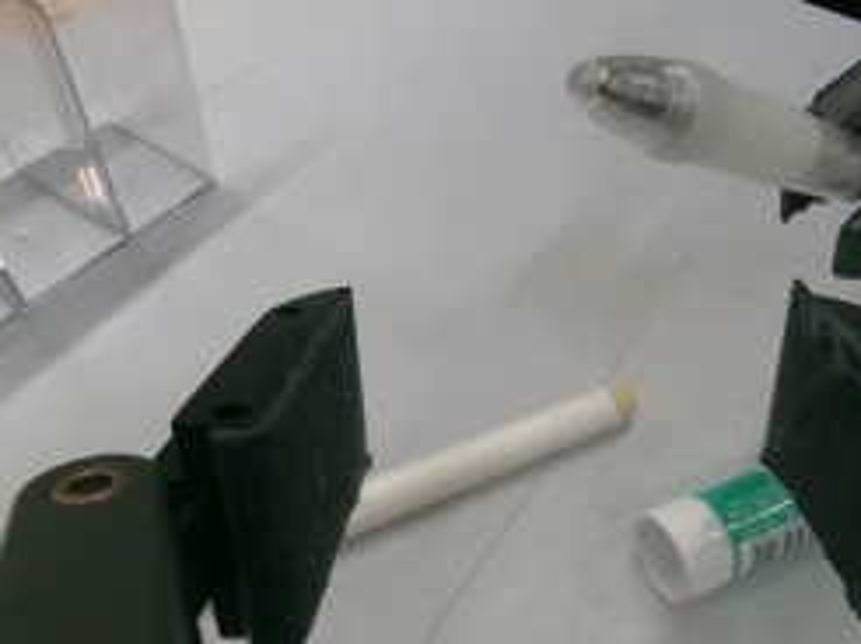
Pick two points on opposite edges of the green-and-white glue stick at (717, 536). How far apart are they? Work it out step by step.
Actual size ≈ 2.3 cm
Endpoints: (696, 494), (738, 575)
Size in pixels = √((738 - 696)² + (575 - 494)²) = 91 px
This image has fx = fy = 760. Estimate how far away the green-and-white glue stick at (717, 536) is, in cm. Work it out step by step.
Depth = focal length × actual size / size in pixels = 760 × 2.3 / 91 = 19.2 cm
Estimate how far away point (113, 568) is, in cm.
6.4
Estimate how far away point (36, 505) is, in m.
0.071
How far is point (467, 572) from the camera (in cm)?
20.4
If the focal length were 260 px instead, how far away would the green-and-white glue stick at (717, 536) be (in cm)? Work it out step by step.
Depth = focal length × actual size / size in pixels = 260 × 2.3 / 91 = 6.6 cm
